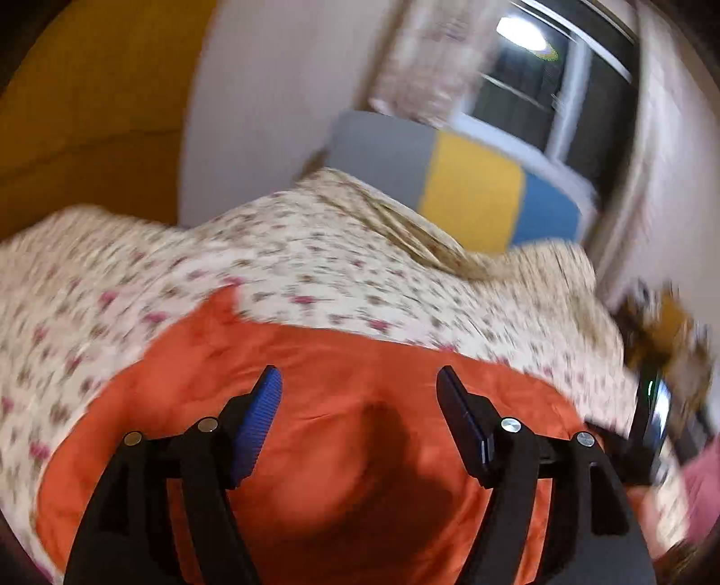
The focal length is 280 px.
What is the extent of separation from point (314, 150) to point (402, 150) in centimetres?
51.2

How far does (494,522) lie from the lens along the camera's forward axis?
0.04 m

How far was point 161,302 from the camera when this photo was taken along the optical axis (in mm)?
280

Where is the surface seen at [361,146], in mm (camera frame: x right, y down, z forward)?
(6, -562, 898)

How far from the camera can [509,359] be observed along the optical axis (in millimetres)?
383

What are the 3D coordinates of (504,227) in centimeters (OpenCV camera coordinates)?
(56.0, -29.0, 95.1)

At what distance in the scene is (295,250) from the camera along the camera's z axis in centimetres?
57.8

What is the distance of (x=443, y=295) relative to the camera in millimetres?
590

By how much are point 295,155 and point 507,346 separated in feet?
4.13

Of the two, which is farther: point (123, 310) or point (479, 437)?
point (123, 310)

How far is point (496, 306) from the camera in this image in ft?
2.16

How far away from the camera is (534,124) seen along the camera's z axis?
109.6 centimetres

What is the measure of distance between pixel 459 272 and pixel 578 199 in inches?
38.16

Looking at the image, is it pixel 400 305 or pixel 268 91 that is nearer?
pixel 400 305

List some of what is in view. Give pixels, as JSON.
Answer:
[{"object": "orange padded garment", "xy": [315, 450]}]

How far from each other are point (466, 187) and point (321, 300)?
0.81 m

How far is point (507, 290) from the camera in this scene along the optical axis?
977mm

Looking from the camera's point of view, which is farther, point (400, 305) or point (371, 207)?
point (371, 207)
